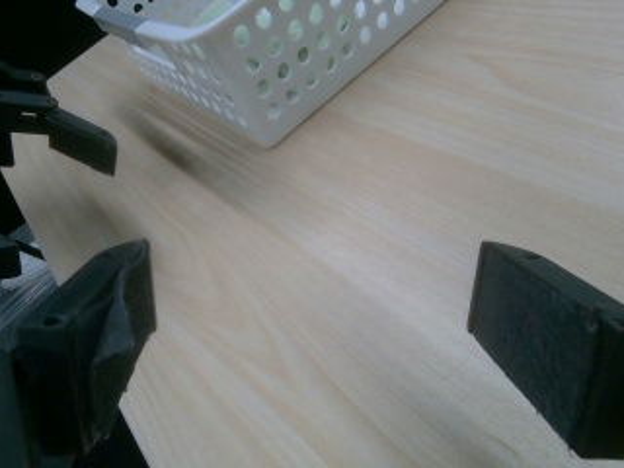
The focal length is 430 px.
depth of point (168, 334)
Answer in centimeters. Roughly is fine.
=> Approximately 20 cm.
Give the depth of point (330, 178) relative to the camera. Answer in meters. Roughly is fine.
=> Point (330, 178) sits about 0.22 m away.
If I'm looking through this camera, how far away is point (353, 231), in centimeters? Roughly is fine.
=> I'd estimate 20 cm.
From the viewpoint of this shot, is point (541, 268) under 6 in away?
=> Yes.
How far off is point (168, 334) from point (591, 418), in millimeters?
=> About 168 mm.
